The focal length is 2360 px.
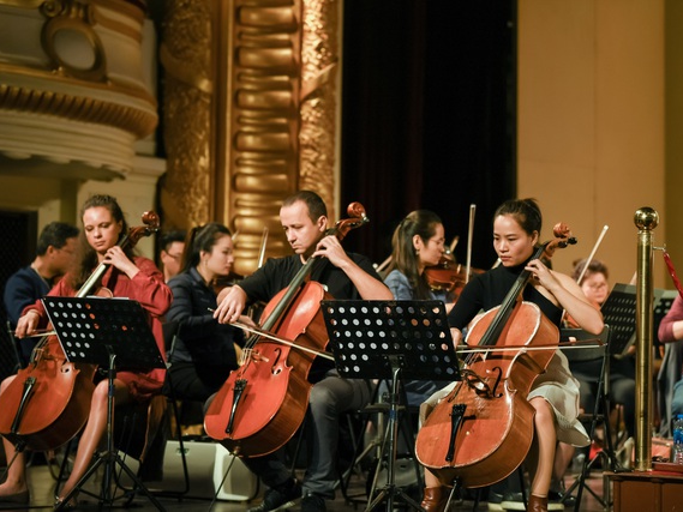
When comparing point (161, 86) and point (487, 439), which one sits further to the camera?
point (161, 86)

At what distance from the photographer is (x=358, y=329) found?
8269 mm

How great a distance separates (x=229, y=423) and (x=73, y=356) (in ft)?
3.52

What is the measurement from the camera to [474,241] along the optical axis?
19266 mm

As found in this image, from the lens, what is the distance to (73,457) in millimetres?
14273

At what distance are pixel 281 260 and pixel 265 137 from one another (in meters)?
6.93

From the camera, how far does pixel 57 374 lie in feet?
32.7

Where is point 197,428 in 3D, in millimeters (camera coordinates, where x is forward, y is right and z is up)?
(16310, -994, -1193)

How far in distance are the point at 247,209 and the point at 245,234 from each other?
21cm

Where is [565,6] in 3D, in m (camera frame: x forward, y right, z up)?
(20.78, 1.97, 2.20)

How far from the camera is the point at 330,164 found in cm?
1750

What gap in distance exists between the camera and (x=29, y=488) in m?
11.4

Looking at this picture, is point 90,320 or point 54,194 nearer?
point 90,320

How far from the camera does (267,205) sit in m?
17.0

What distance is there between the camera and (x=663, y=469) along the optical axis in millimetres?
8490

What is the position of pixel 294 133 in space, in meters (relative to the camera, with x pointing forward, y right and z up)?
(17.17, -0.34, 0.89)

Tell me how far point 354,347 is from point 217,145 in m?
8.81

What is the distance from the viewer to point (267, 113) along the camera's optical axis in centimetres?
1708

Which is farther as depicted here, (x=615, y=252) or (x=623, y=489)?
(x=615, y=252)

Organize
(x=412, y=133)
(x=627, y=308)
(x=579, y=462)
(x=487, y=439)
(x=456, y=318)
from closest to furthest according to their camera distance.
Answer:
(x=487, y=439) → (x=456, y=318) → (x=627, y=308) → (x=579, y=462) → (x=412, y=133)

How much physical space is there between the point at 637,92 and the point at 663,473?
1369cm

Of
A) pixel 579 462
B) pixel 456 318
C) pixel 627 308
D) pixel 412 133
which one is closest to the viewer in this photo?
pixel 456 318

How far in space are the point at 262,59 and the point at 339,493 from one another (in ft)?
18.8
